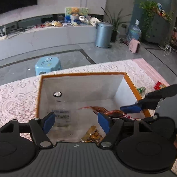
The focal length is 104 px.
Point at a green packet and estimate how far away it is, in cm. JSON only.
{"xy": [140, 89], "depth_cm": 34.3}
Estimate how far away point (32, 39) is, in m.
1.25
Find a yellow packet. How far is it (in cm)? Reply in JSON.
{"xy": [92, 134], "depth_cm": 22.8}
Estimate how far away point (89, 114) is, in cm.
28.8
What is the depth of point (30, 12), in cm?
110.5
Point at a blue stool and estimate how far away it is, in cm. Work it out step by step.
Position in the image: (48, 65)
Edge pixels: (34, 67), (60, 61)
Apparent size = √((60 - 34)² + (67 - 61)²) = 27 px
Actual size ≈ 24.4 cm
Distance = focal length × actual size / apparent size = 104 × 24.4 / 27 = 94.0 cm
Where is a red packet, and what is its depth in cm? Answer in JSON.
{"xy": [159, 85], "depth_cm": 36.9}
